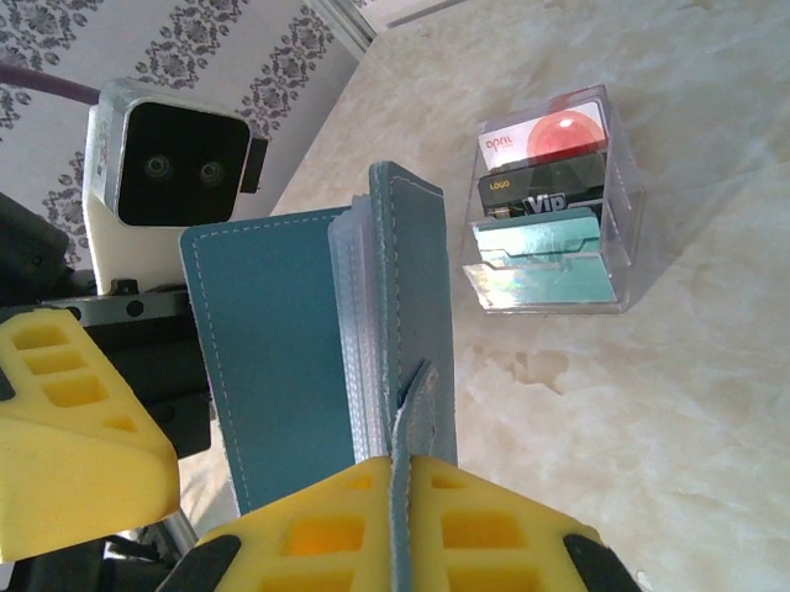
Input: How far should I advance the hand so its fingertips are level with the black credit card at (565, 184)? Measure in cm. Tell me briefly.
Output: Estimated 24 centimeters.
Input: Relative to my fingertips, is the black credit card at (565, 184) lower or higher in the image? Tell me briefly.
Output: In the image, the black credit card at (565, 184) appears higher than the fingertips.
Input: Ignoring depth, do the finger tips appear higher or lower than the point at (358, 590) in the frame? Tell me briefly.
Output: The finger tips are higher in the frame.
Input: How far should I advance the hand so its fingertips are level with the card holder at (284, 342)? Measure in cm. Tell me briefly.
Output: Estimated 5 centimeters.
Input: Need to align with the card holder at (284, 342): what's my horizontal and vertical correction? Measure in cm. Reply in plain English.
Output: Needs 3 centimeters left and 0 centimeters up to point at the card holder at (284, 342).
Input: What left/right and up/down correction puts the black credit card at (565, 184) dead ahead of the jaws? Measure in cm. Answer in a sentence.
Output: Shift 11 centimeters right and 1 centimeter up.
